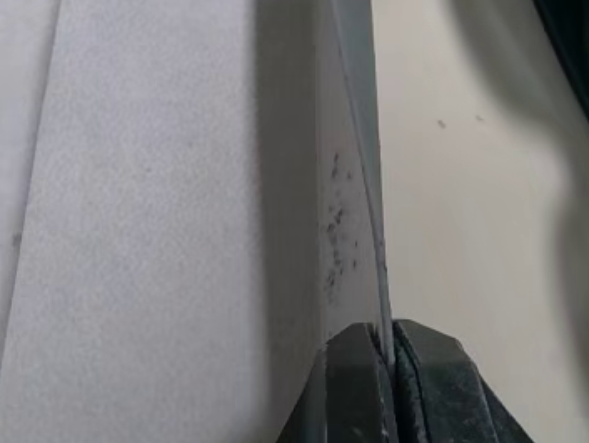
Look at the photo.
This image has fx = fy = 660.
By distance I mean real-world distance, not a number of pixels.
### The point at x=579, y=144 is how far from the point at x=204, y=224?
8.2 centimeters

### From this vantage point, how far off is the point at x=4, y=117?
13.3 centimeters

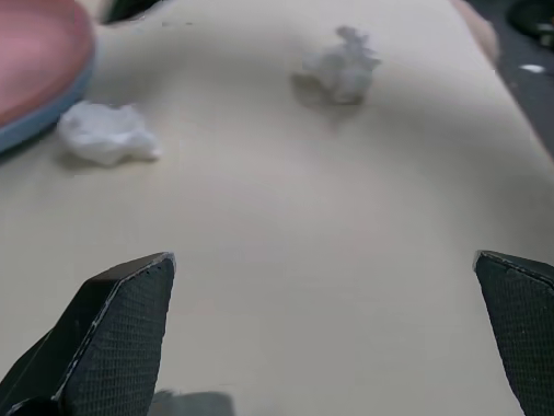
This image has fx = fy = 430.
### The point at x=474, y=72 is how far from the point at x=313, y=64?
11.8 centimeters

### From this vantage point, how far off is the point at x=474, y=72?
31.4 centimeters

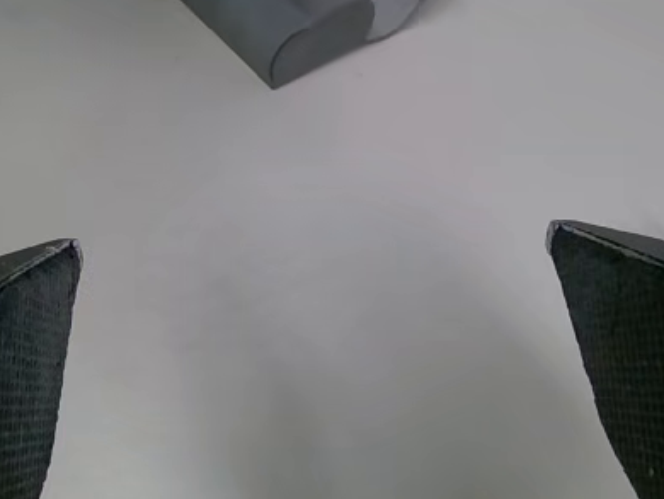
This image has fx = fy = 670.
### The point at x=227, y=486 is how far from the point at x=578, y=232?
12.9 centimeters

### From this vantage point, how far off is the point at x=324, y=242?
24.0 centimeters

